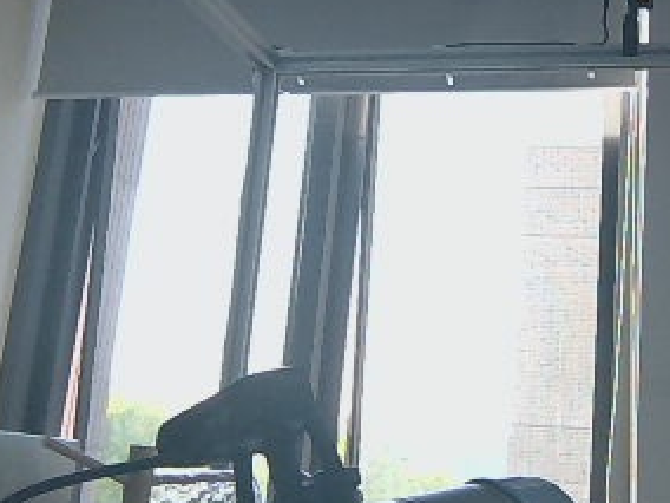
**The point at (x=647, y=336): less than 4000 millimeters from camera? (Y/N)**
Y.

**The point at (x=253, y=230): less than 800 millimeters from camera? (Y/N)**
N.

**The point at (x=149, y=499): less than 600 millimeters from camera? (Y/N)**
N.

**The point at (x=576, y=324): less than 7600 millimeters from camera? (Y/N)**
Y.

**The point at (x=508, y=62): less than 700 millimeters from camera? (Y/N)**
N.

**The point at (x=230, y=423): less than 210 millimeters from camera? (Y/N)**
N.

